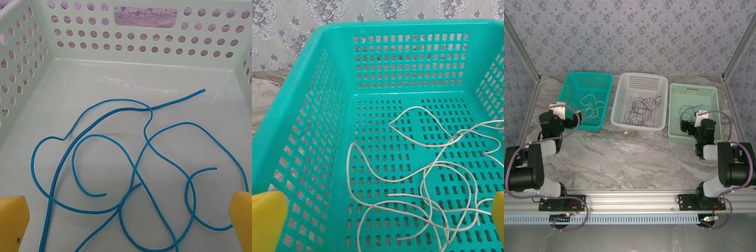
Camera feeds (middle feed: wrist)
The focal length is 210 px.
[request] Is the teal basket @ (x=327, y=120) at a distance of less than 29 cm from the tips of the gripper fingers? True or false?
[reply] true
